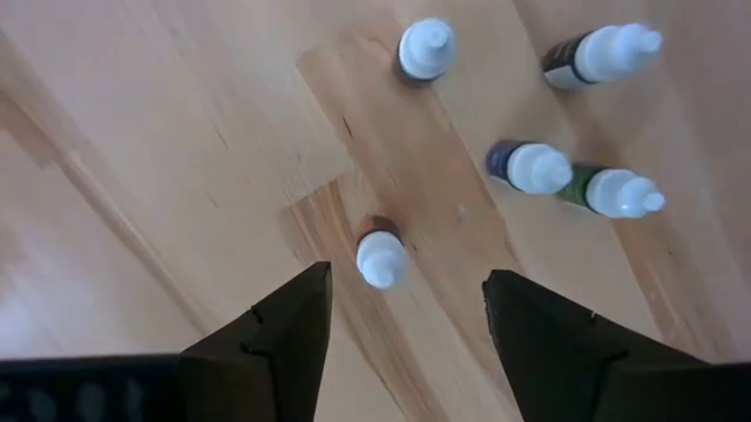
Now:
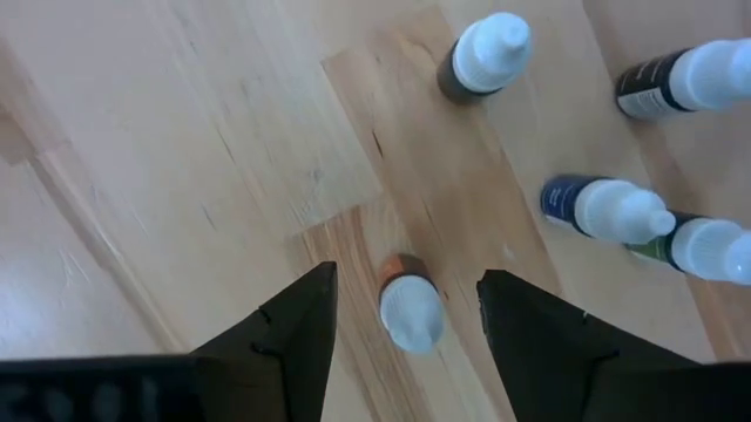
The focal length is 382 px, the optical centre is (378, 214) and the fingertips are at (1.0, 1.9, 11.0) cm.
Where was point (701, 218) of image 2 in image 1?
[607, 169]
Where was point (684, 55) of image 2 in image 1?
[585, 39]
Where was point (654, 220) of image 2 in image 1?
[556, 175]
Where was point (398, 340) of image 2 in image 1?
[374, 284]
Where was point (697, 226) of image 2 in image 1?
[602, 176]
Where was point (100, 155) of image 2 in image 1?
[115, 151]
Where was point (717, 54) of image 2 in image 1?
[605, 39]
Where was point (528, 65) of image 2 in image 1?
[458, 55]
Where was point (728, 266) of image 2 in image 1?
[619, 206]
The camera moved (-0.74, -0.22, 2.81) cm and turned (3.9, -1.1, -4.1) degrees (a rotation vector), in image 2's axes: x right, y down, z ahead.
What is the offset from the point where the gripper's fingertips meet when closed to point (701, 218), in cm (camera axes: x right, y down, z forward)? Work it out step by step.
In image 1: (607, 169)
Lens distortion: small
Corrected for the turn = (607, 169) rotated by (-3.9, 1.1, 4.1) degrees = (618, 212)
Shift in x = 618 - 701 = -83 px
Pixels from centre = 618 - 378 = 240 px
Depth = (focal length · move right - pixels from centre · move ahead) / shift = (382 · (-0.74) - 240 · 2.81) / (-83) = (-282.68 - 674.4) / (-83) = -957.08 / (-83) = 11.5 cm
Right of the camera ≈ 9.9 cm
Down from the camera ≈ 0.1 cm
Offset = (right, down, depth) - fingertips = (9.9, 0.1, 11.5) - (1.0, 1.9, 11.0) = (8.9, -1.8, 0.5) cm
Between the fingers? no
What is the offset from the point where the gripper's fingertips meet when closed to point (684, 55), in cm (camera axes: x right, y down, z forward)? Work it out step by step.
In image 1: (585, 39)
Lens distortion: small
Corrected for the turn = (585, 39) rotated by (-3.9, 1.1, 4.1) degrees = (600, 83)
Shift in x = 600 - 684 = -84 px
Pixels from centre = 600 - 378 = 222 px
Depth = (focal length · move right - pixels from centre · move ahead) / shift = (382 · (-0.74) - 222 · 2.81) / (-84) = (-282.68 - 623.82) / (-84) = -906.5 / (-84) = 10.8 cm
Right of the camera ≈ 8.8 cm
Down from the camera ≈ -4.6 cm
Offset = (right, down, depth) - fingertips = (8.8, -4.6, 10.8) - (1.0, 1.9, 11.0) = (7.8, -6.5, -0.2) cm
Between the fingers? no
